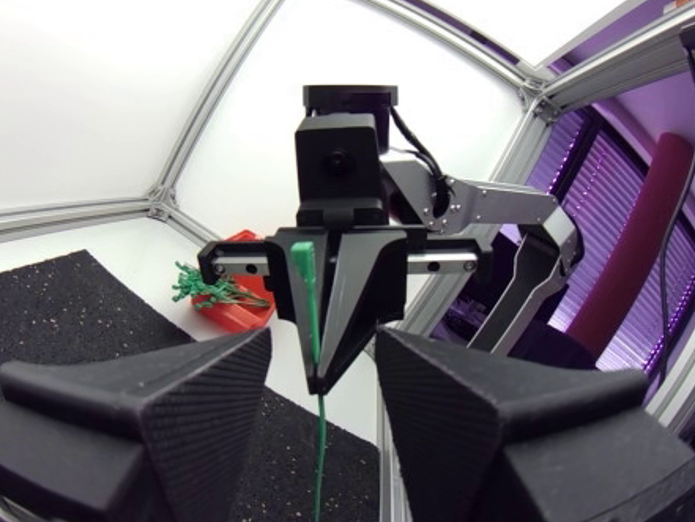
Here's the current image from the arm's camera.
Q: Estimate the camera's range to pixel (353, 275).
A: 0.150 m
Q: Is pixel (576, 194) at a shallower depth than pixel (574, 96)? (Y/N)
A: N
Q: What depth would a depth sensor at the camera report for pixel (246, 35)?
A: 0.737 m
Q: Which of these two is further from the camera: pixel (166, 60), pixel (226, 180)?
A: pixel (226, 180)
